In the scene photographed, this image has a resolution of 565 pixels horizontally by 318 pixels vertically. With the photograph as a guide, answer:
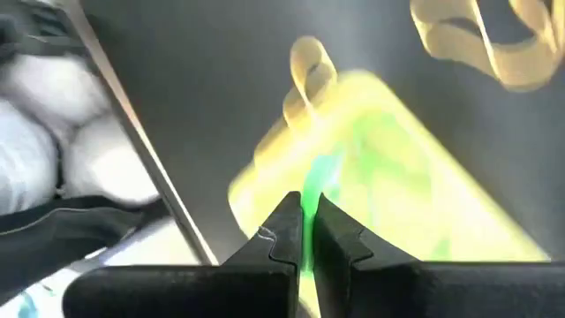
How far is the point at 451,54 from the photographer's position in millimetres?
177

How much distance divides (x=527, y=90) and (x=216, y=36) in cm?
21.8

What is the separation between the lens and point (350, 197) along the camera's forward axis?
8.89 inches

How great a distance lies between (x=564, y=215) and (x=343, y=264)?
20.2 centimetres

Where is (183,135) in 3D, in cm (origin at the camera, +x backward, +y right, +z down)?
(-28.1, -9.6, -2.1)

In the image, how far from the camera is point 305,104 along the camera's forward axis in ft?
0.725

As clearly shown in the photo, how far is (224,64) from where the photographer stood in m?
0.241

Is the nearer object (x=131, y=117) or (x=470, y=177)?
(x=470, y=177)

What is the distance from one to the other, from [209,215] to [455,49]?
0.830ft

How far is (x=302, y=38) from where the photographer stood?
0.687 ft

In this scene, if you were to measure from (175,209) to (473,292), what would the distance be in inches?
12.42

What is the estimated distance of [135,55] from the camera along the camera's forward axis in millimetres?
276

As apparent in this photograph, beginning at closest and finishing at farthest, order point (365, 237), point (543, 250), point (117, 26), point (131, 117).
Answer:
point (365, 237), point (543, 250), point (117, 26), point (131, 117)

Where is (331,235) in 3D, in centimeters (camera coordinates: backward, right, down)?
(-7.1, 1.2, 1.9)

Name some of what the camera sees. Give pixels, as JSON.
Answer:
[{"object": "green rubber band", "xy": [308, 202]}]

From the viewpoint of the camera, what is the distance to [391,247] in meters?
0.064

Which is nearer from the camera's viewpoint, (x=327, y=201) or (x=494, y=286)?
(x=494, y=286)

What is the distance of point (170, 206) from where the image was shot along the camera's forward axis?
0.316 metres
